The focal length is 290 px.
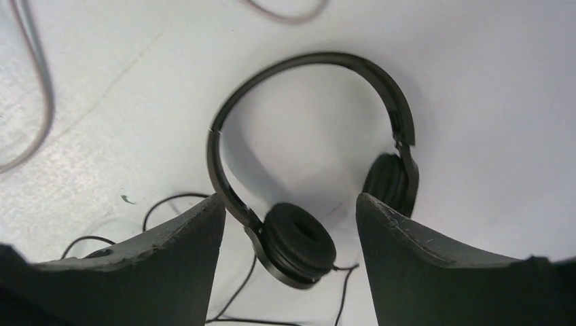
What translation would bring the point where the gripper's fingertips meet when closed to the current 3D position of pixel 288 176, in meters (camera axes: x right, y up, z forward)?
(-0.001, 0.006, 0.115)

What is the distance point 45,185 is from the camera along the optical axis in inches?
9.05

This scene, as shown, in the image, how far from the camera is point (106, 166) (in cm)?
23.4

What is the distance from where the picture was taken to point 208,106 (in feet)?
0.772

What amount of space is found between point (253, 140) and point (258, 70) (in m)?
0.057

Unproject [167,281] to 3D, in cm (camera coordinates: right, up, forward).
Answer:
(-3.5, -3.3, 8.1)

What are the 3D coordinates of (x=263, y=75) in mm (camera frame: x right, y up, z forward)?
(-22, 71, 234)

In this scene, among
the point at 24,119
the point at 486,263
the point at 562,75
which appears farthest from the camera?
the point at 562,75

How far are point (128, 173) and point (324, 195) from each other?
17.0cm

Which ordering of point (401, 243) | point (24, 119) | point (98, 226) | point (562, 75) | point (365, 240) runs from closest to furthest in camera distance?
point (401, 243)
point (365, 240)
point (24, 119)
point (98, 226)
point (562, 75)

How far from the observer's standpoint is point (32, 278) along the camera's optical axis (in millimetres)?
42

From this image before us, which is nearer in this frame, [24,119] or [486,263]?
[486,263]

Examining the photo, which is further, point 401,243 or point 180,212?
point 180,212

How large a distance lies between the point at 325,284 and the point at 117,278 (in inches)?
10.93

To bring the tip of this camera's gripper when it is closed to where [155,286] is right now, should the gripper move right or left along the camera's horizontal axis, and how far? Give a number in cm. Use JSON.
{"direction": "left", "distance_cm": 3.4}

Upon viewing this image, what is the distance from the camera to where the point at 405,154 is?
0.226 meters

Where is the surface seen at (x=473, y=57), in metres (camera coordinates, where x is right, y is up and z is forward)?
(0.166, 0.097, 0.264)

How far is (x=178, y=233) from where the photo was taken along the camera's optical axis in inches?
3.63

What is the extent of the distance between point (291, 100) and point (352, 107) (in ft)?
0.180

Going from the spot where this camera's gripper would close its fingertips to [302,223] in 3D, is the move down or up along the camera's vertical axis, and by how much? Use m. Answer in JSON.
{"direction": "down", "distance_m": 0.032}

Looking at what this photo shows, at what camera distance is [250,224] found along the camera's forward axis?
220mm

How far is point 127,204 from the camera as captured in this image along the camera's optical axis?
24.6cm

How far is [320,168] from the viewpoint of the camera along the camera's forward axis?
0.879 feet

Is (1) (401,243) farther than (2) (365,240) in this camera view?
No

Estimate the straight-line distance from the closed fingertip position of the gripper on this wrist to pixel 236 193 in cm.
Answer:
9.7

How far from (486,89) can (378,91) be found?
121 millimetres

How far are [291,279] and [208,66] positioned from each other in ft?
0.571
